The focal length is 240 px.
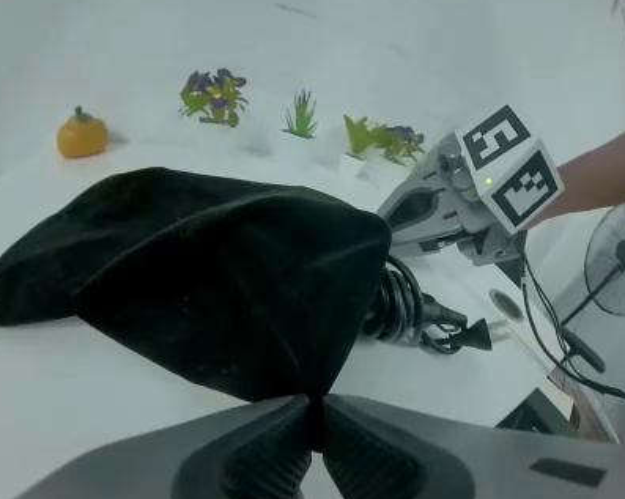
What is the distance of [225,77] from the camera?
1.231 ft

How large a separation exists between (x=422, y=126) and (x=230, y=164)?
20.91 inches

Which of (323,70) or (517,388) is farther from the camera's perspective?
(323,70)

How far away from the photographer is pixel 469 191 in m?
0.189

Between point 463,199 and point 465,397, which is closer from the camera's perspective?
point 465,397

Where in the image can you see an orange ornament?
(82, 133)

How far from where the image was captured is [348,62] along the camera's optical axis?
18.42 inches

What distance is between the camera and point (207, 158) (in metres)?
0.422

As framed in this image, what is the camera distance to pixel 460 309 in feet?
0.847

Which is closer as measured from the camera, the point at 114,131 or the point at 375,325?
the point at 375,325

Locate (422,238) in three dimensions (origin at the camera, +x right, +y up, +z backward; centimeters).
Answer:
(10.1, 1.2, -20.8)

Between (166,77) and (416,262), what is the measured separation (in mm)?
569

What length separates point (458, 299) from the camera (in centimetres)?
27.4

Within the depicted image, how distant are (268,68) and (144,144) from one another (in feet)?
0.988

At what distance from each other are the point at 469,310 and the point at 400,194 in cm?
17.0

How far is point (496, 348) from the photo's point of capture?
216 millimetres

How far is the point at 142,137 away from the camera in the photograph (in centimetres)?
43.5

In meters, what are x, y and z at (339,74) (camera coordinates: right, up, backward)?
(0.058, 0.395, -0.481)
